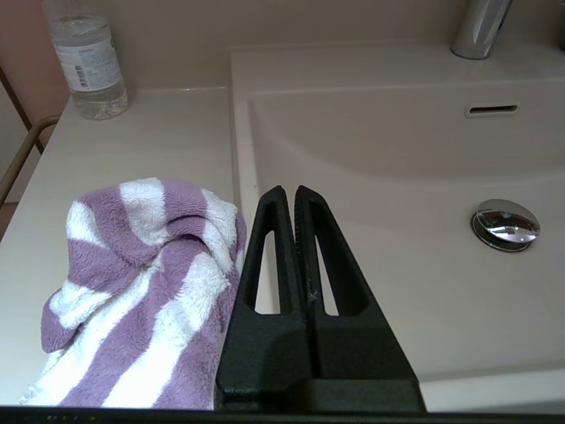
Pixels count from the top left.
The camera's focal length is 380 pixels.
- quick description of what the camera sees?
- A black gripper is over the edge of a white sink, with a purple and white striped towel and a clear bottle on the counter to the left.
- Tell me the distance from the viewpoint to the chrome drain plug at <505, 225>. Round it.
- ~42 cm
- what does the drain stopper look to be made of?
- Shiny chromed metal
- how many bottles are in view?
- One
